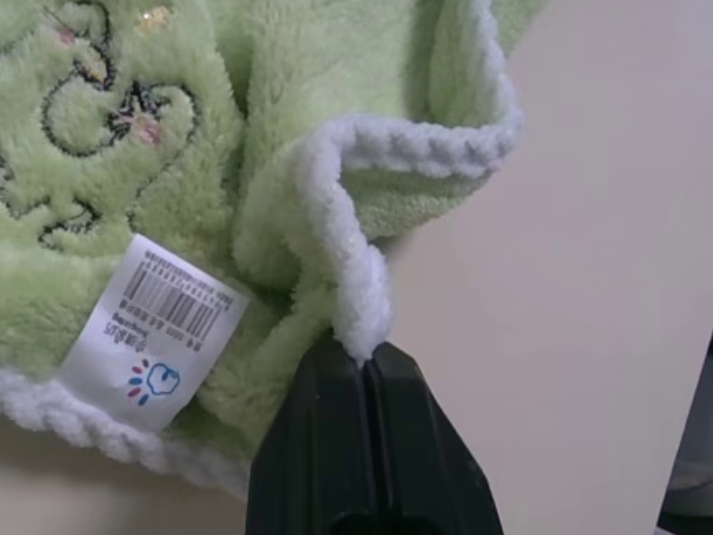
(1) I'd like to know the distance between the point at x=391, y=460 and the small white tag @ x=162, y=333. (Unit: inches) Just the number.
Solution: 2.2
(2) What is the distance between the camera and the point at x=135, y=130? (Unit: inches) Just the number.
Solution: 5.5
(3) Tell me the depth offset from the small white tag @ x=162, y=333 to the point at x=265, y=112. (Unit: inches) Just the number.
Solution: 0.8
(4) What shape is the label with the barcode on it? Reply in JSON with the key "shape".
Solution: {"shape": "rectangular"}
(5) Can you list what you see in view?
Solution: I see a fluffy green cloth with white edging, a label with a barcode sewn onto it, and my black gripper holding the cloth's edge.
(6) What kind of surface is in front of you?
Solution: A plain, pale, smooth surface
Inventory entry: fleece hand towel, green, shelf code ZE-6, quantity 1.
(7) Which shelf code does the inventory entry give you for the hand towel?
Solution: The shelf code for the hand towel is ZE-6.
